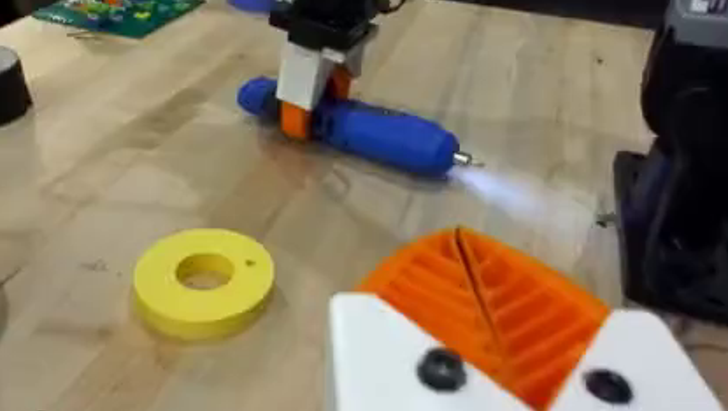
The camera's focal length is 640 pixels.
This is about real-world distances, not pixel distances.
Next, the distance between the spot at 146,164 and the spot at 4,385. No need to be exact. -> Roughly 23 cm.
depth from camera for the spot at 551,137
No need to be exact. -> Roughly 62 cm.
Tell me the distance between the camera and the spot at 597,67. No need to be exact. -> Roughly 78 cm.
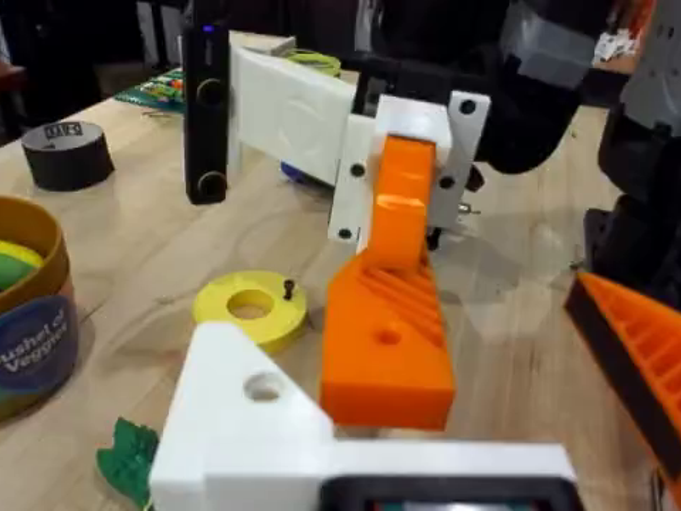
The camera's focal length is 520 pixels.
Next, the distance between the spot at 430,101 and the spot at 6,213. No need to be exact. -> Roughly 30 cm.
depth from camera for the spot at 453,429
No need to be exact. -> Roughly 34 cm.
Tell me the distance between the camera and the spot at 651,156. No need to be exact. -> Roughly 39 cm.
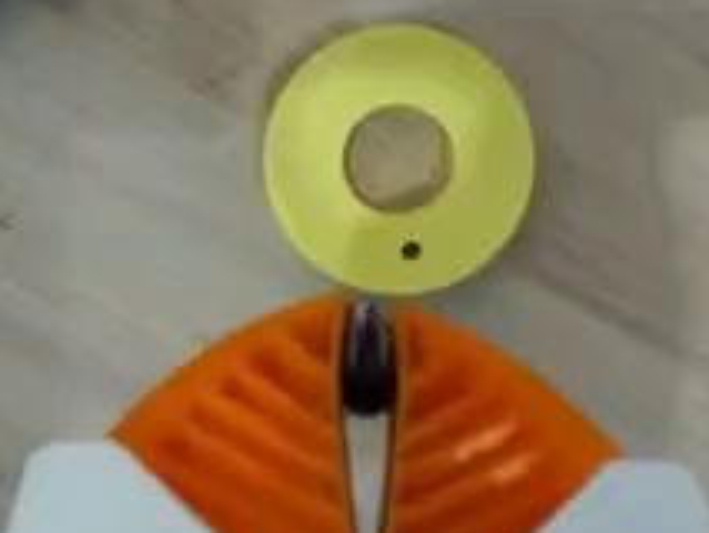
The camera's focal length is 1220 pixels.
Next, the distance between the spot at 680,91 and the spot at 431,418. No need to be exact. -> Roughly 27 cm.
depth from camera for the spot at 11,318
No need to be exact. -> Roughly 43 cm.
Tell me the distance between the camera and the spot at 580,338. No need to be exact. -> Roughly 43 cm.
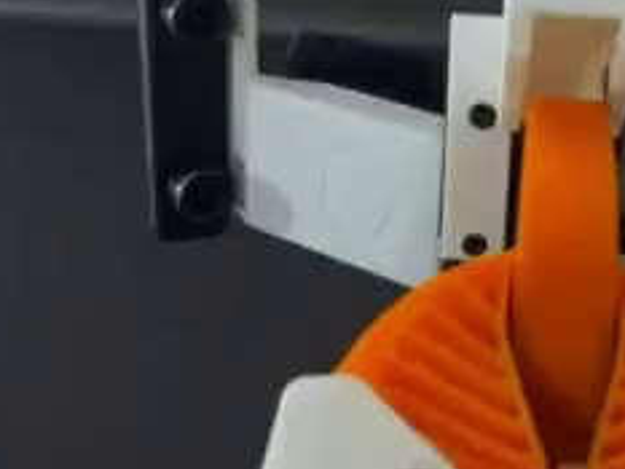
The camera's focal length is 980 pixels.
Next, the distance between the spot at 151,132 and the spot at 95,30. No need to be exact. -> Roughly 358 cm.
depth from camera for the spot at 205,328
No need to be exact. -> Roughly 264 cm.
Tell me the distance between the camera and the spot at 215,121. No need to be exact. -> Roughly 37 cm.
